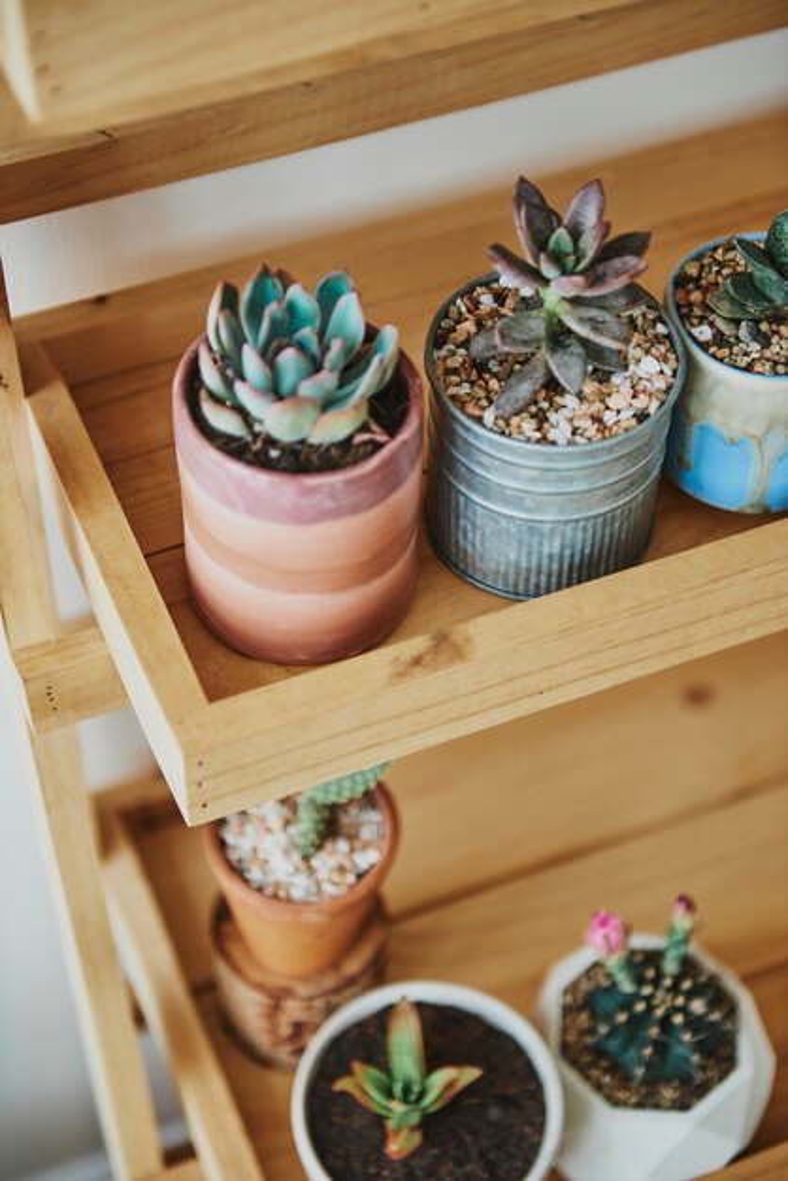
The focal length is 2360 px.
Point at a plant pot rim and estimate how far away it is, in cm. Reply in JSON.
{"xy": [523, 444], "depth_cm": 79.7}
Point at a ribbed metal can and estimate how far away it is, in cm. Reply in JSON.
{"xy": [538, 497], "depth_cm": 81.3}
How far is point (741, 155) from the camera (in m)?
1.036
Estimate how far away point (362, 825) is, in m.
1.077
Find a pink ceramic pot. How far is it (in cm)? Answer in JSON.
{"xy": [302, 540], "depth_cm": 77.8}
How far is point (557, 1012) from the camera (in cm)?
107.7
